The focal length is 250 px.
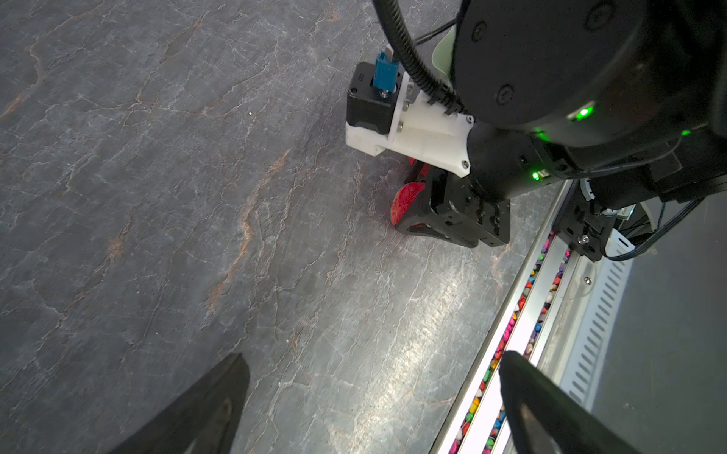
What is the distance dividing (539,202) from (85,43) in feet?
1.900

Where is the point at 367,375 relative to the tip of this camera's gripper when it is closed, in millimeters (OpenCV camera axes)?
(1, 88, 154)

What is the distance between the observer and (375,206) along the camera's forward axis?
30.0 centimetres

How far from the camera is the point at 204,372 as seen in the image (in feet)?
0.737

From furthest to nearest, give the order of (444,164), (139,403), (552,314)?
(552,314) → (139,403) → (444,164)

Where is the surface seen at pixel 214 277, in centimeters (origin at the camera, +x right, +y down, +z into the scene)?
(-14.8, 4.9, 24.7)

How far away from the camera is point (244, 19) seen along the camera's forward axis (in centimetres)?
34.0

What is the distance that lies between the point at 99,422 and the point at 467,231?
12.65 inches

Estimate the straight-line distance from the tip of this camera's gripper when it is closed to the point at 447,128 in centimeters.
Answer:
15.1

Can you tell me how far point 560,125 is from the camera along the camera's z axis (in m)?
0.084

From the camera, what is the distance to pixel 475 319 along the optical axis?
285 millimetres

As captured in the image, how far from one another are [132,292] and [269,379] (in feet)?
0.472

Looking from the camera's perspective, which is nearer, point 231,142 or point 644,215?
point 231,142

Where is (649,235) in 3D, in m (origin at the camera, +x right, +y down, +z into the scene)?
(0.408, 0.017, 0.370)

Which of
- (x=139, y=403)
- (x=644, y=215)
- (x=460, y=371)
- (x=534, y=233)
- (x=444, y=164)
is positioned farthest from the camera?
(x=644, y=215)

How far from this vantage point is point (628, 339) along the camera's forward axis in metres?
0.317

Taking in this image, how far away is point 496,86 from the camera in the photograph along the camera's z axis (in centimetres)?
9.2

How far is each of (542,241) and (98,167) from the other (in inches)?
20.06

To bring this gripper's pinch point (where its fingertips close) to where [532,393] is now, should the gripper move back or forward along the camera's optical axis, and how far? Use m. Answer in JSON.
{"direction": "back", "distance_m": 0.021}

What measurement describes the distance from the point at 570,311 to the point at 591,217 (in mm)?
125

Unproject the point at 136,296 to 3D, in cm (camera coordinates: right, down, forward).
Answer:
(-20.8, 6.2, 23.1)

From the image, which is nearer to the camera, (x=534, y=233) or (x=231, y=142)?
(x=231, y=142)

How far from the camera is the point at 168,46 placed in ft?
1.009

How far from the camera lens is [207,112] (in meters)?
0.293

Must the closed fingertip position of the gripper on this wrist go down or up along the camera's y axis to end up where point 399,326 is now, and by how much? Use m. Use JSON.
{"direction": "down", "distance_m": 0.050}

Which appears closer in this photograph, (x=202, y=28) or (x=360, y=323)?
(x=360, y=323)

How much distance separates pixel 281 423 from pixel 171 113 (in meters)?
0.319
